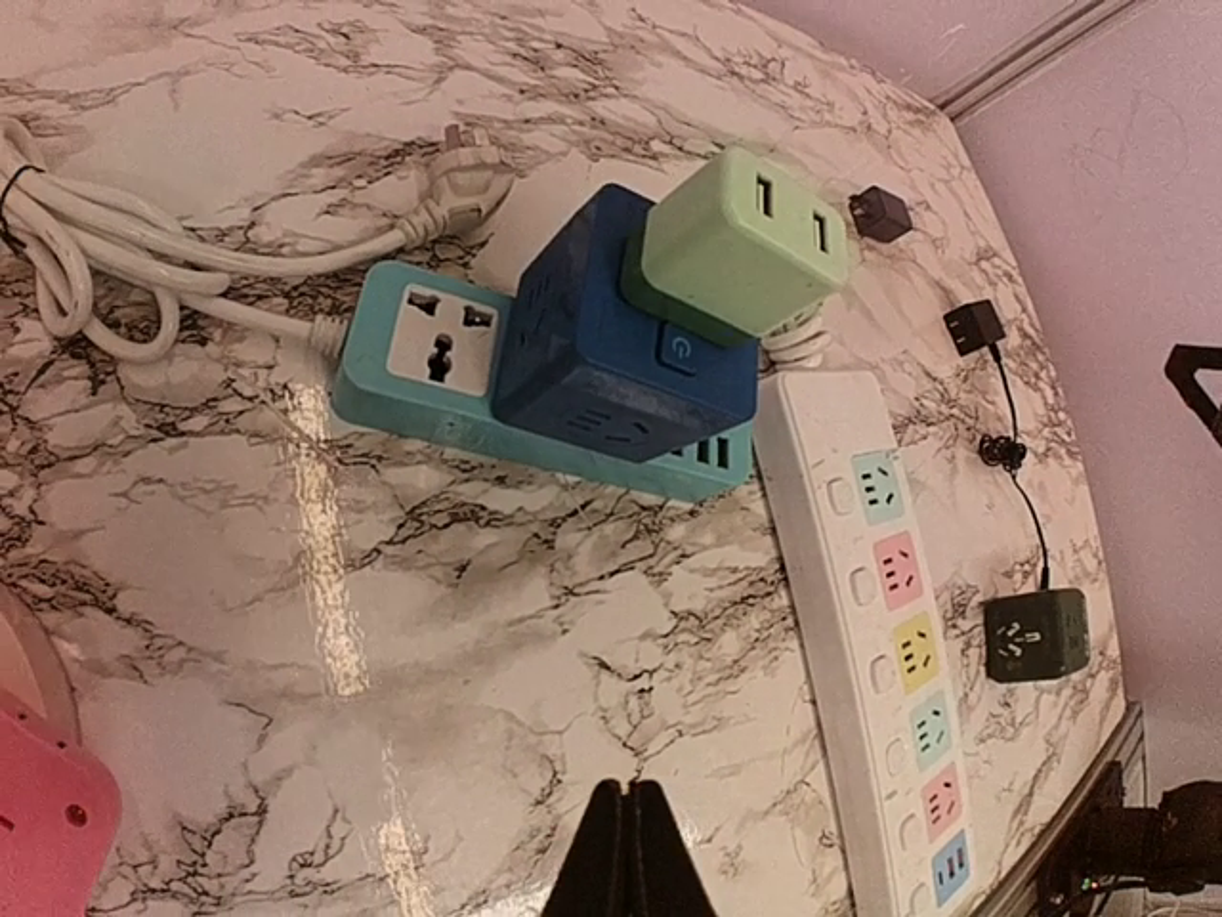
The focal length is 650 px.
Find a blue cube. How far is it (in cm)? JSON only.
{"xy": [604, 377], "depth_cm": 16.1}
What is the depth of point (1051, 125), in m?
0.54
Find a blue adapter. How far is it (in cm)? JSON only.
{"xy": [422, 354], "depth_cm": 19.6}
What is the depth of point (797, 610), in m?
0.28
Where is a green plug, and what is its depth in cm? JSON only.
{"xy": [739, 249], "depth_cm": 13.4}
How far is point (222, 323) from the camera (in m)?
0.19
